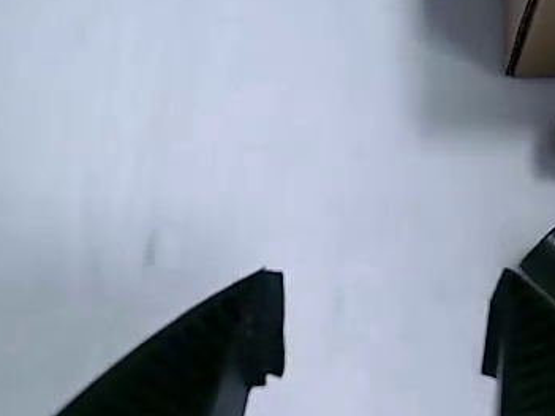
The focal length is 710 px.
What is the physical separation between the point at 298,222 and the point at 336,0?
0.295 ft

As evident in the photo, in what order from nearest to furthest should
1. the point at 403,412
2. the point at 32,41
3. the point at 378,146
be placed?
the point at 403,412 < the point at 378,146 < the point at 32,41

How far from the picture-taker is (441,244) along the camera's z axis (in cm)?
23.0

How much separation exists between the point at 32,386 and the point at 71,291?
31 mm

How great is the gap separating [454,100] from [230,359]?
165 mm

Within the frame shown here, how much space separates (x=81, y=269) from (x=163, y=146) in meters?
0.051

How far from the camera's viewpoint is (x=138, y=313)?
236 mm

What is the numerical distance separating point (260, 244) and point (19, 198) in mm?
88

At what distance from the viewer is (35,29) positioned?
28.2cm

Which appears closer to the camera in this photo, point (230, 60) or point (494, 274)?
point (494, 274)

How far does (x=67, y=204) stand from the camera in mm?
253

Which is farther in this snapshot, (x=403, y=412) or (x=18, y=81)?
(x=18, y=81)

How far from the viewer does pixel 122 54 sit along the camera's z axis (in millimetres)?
273

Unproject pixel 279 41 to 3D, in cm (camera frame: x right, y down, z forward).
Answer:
(0.1, -6.2, 26.6)

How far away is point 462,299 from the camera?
8.78 inches

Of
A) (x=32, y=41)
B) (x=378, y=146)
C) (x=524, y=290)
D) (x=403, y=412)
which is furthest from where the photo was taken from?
(x=32, y=41)

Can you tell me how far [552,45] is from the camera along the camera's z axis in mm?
225

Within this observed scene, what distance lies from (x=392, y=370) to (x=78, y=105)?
14.8 centimetres

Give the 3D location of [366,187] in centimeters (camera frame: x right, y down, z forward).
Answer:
(3.0, -0.7, 24.1)

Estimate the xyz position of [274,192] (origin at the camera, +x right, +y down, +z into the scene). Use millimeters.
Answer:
(-1, -5, 244)

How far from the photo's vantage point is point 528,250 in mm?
225

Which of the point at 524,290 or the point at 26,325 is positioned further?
the point at 26,325

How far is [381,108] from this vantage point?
0.250m
